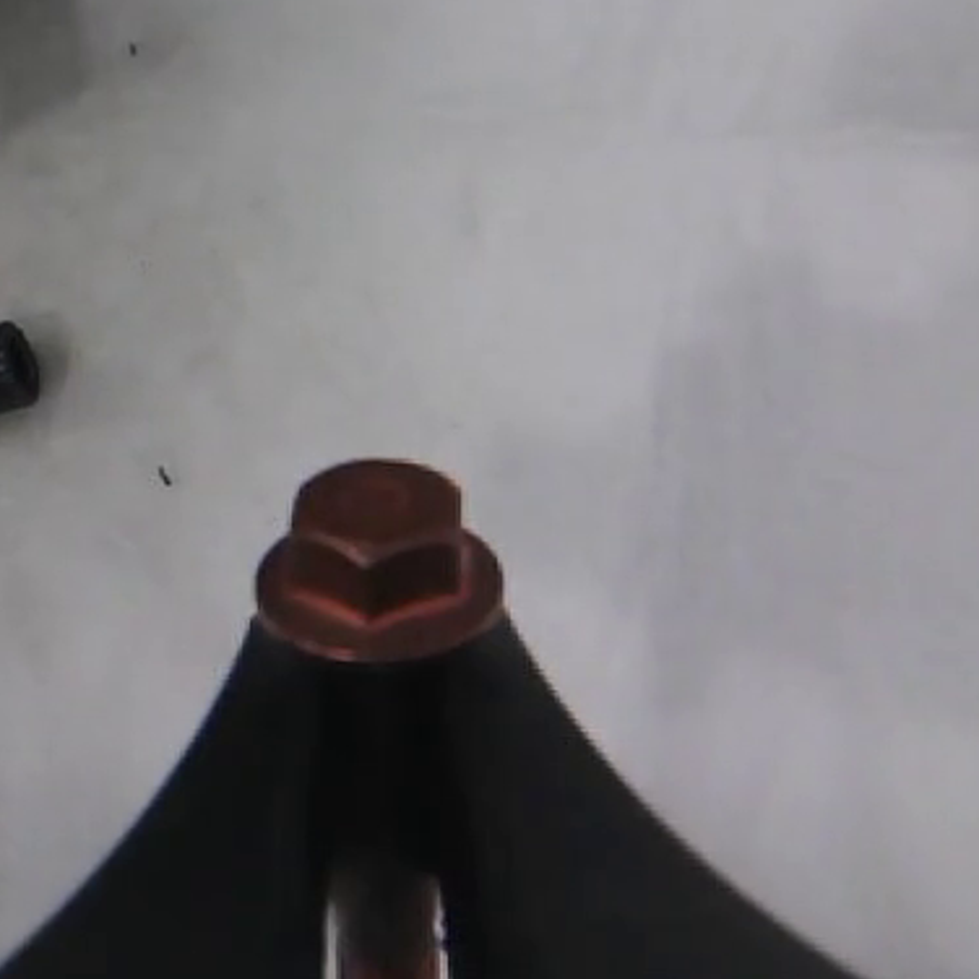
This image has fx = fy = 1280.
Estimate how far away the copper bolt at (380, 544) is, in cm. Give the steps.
Real span ≈ 1.6 cm
Opposite edges: (380, 459), (380, 665)
Apparent span = 665 − 459 = 206 px
Distance from the camera = focal length × real span ÷ apparent span = 1280 × 1.6 ÷ 206 = 9.9 cm
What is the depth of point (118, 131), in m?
0.272
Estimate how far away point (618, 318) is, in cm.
25.0
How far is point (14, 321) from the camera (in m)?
0.265
